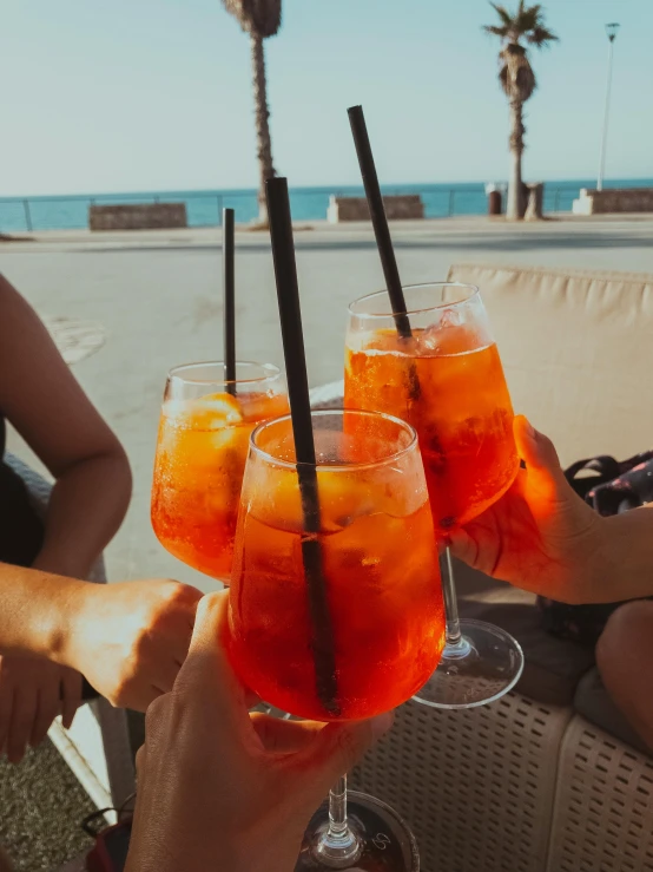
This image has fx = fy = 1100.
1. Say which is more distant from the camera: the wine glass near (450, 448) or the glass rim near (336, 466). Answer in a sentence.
Seen from the camera, of the wine glass near (450, 448) and the glass rim near (336, 466) the further one is the wine glass.
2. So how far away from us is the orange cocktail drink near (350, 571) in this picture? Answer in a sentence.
The camera sees the orange cocktail drink near (350, 571) at a depth of 41.5 centimeters.
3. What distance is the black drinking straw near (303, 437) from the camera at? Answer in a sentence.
Measured from the camera, the black drinking straw near (303, 437) is 42.3 centimeters away.
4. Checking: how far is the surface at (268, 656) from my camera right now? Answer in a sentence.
The camera is separated from the surface at (268, 656) by 42.5 centimeters.
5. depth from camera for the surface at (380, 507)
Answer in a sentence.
From the lens, the surface at (380, 507) is about 41.8 centimeters away.
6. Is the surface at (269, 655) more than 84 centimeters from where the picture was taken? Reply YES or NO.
NO
